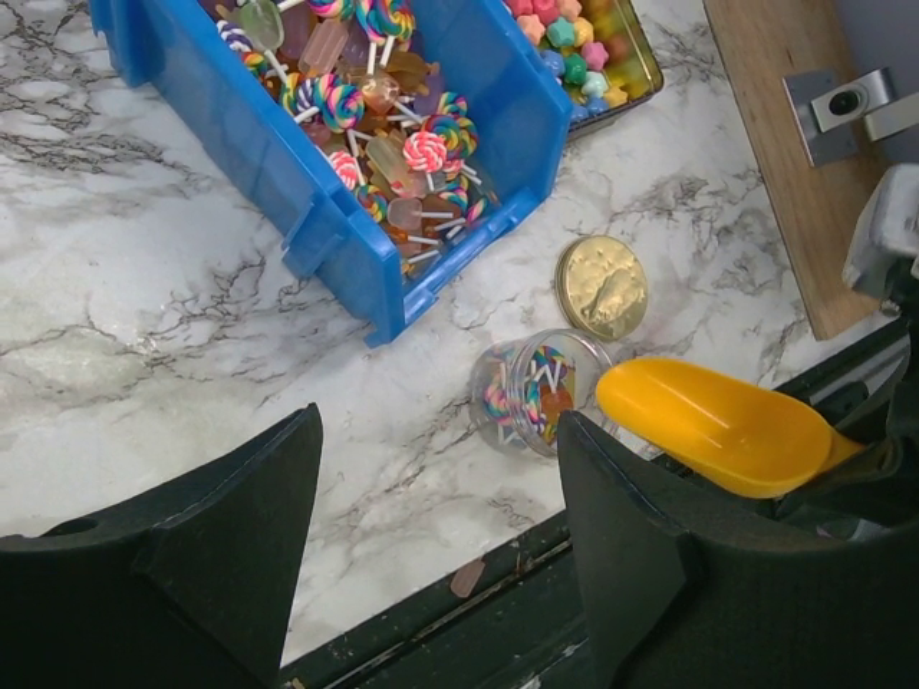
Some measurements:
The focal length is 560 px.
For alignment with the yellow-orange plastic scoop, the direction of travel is right.
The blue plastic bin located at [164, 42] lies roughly 9.4 inches from the fingertips.
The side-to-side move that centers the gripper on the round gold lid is 4.4 inches right.
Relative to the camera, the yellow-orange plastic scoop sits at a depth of 12.2 inches.
